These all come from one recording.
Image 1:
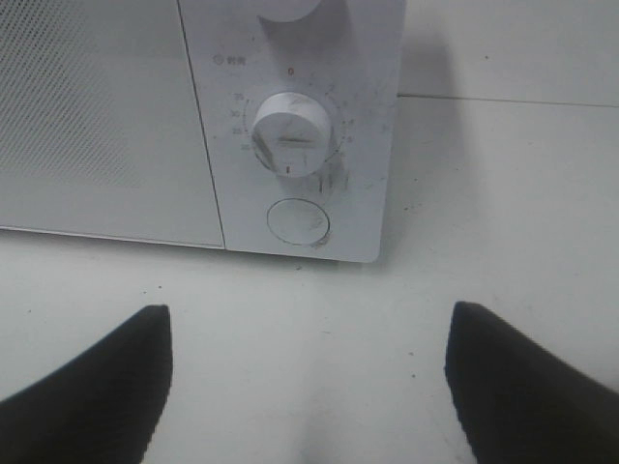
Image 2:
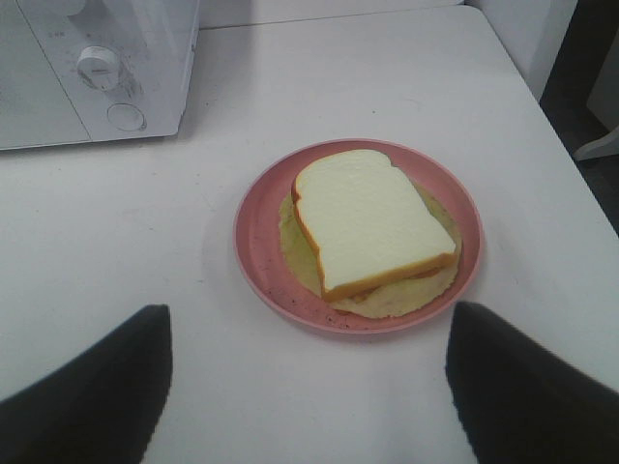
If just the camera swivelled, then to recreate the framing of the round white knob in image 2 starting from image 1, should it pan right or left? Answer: Right
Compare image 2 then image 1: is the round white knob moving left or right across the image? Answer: Right
